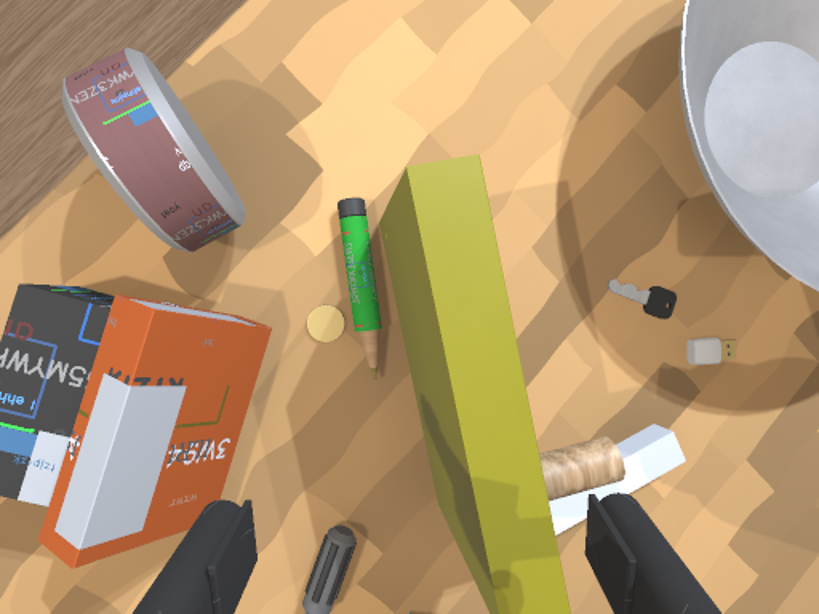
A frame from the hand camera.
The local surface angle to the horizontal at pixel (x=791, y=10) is 41°.
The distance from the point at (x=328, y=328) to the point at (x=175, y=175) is 4.5 in.
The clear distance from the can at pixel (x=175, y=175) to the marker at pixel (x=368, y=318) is 1.9 in.
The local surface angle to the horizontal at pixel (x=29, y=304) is 0°.
